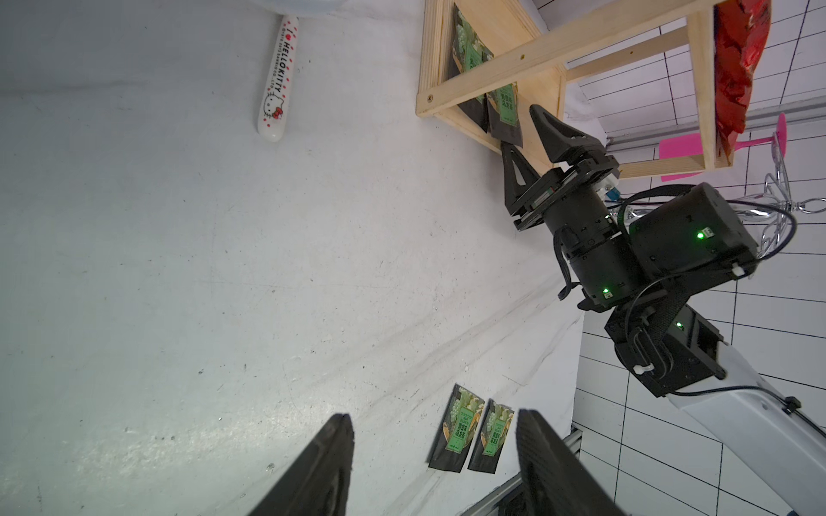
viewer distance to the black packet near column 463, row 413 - 14.8 inches
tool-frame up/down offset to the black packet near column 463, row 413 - down: 9.8 inches
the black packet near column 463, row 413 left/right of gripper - right
